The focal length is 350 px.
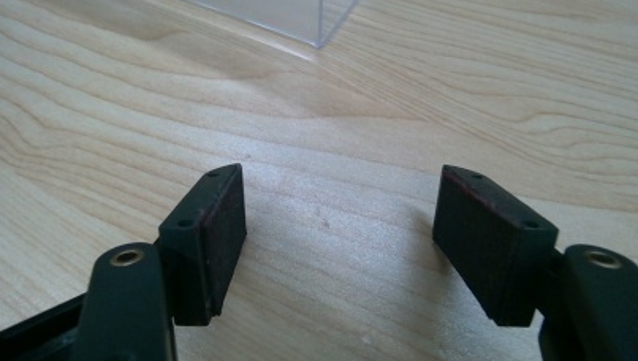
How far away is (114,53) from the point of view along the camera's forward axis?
0.15 m

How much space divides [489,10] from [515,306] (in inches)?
5.82

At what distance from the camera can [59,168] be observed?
0.12 meters

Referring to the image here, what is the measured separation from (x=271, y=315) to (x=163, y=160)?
66mm

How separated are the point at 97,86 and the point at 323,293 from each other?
0.398ft

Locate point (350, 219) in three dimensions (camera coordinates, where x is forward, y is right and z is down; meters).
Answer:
(0.111, 0.010, 0.013)

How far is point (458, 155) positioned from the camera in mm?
124

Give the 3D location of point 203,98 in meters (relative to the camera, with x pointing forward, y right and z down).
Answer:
(0.134, -0.045, -0.032)

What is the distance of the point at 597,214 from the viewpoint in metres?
0.11

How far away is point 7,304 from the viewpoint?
0.10 m

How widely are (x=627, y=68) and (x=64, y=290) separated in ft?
0.74

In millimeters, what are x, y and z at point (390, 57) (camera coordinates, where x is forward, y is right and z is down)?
(147, 30, -52)

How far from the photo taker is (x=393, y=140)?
0.415ft

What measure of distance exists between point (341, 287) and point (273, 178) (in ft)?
0.14

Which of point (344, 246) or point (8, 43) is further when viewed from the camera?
point (8, 43)

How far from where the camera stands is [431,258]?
10.6cm

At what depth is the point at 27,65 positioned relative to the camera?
14.1 cm

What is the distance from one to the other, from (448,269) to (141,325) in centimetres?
8.6

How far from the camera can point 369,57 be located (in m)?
0.15

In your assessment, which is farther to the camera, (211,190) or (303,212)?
(303,212)

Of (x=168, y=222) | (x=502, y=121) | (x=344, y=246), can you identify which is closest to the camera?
(x=168, y=222)

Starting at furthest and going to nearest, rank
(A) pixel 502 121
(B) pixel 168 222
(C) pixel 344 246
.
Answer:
(A) pixel 502 121 > (C) pixel 344 246 > (B) pixel 168 222

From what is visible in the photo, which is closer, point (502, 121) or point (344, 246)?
point (344, 246)
